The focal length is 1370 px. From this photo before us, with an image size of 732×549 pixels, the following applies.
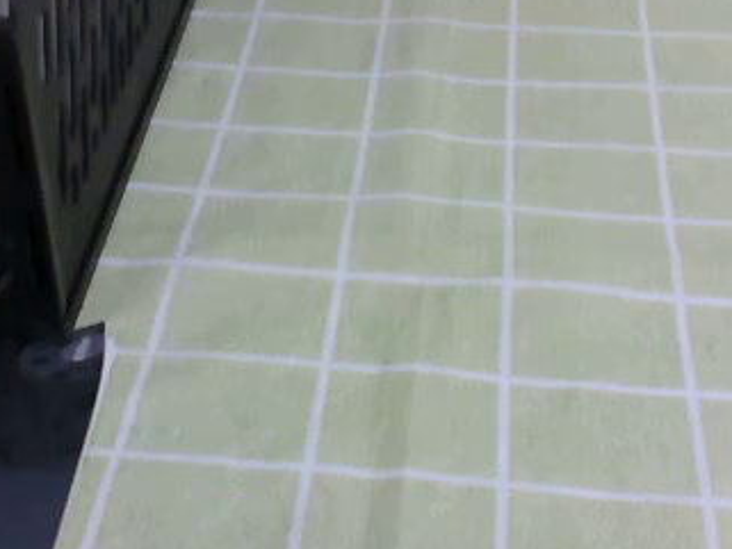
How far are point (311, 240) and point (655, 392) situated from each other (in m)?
0.117

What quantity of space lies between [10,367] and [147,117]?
13.7 centimetres

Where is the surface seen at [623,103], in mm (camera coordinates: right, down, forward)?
(91, -60, 501)

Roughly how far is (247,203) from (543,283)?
0.099 m

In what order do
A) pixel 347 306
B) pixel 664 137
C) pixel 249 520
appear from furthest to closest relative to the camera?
pixel 664 137, pixel 347 306, pixel 249 520

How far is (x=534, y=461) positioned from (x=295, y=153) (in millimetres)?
163

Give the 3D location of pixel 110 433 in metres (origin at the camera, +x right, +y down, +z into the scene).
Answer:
(-0.067, 0.042, 0.355)

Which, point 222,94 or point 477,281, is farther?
point 222,94

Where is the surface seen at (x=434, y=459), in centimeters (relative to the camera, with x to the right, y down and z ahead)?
(1.8, 4.7, 35.1)

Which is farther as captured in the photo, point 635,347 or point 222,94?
point 222,94

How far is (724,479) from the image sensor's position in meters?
0.349

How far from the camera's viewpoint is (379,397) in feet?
1.213

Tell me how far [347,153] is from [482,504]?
168mm

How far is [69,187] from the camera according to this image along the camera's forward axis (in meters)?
0.383

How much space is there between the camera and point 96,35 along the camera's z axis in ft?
1.333

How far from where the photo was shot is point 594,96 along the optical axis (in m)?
0.505

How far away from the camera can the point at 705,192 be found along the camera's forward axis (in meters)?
0.455

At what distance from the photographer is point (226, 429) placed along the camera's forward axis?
35.8 centimetres

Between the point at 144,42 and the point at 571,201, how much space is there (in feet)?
0.505

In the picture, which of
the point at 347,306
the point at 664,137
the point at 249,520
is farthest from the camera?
the point at 664,137

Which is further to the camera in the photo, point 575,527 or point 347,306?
point 347,306

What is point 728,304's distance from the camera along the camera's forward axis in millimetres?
407

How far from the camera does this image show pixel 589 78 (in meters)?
0.515
